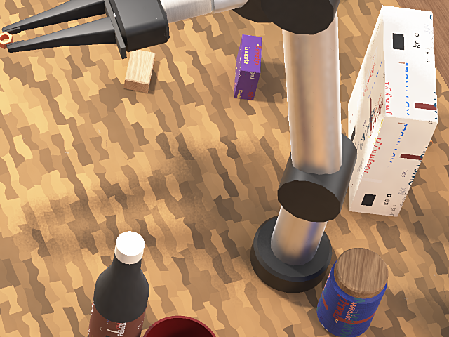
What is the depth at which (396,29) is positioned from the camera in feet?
6.141

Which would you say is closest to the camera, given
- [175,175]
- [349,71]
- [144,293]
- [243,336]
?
[144,293]

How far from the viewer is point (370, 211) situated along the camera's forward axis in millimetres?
1954

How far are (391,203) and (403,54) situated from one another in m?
0.202

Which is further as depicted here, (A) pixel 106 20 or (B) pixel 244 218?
(B) pixel 244 218

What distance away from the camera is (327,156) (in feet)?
5.524

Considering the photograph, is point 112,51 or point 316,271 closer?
point 316,271

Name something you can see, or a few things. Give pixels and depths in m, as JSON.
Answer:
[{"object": "block", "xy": [139, 70], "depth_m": 2.012}, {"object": "jar", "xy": [352, 292], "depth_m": 1.764}]

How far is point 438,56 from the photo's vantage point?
3352 mm

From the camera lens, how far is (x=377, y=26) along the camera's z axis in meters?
1.912

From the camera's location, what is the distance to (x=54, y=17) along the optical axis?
1.736 m

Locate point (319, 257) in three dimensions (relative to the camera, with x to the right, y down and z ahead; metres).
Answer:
(0.116, 0.108, 1.866)

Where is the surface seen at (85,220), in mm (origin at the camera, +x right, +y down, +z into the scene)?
(-171, 64, 1890)

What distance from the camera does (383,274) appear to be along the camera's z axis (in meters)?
1.778

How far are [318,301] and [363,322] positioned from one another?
0.066m

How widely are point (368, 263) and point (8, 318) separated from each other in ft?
1.400

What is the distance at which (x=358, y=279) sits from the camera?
1769 millimetres

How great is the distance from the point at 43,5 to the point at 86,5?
35.5 centimetres
